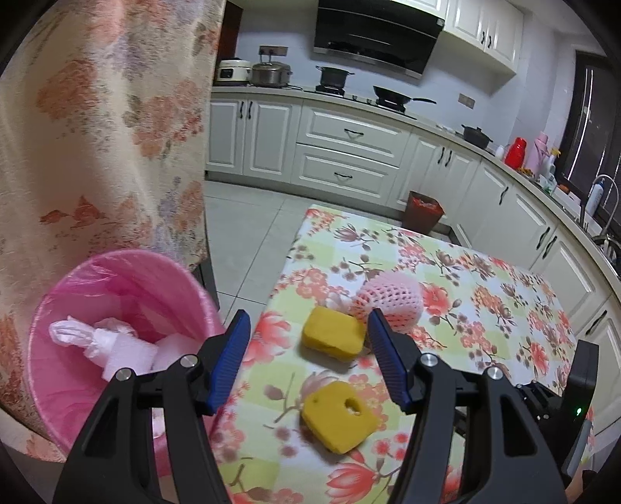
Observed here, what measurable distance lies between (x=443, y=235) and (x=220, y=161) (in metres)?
1.880

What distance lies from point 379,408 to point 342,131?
61.30 inches

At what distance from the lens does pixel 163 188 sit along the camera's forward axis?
0.374 m

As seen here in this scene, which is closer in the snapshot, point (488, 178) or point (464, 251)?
point (464, 251)

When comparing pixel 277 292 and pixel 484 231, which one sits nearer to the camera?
pixel 277 292

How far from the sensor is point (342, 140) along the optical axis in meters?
1.456

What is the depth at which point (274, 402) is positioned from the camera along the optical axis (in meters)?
0.209

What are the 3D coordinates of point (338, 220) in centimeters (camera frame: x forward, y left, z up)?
(48.1, -6.0, 7.1)

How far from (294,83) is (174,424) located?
2.209 m

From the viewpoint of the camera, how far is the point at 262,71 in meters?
1.301

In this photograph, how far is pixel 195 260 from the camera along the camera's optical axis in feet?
1.839

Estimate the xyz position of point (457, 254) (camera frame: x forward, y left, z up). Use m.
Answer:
(0.467, -0.335, 0.002)

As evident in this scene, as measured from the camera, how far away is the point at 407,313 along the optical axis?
25.1 cm

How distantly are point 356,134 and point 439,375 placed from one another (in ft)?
5.280

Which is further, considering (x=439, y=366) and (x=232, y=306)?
(x=232, y=306)

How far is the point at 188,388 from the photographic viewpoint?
0.061m

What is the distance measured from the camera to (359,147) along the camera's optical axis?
1464 millimetres
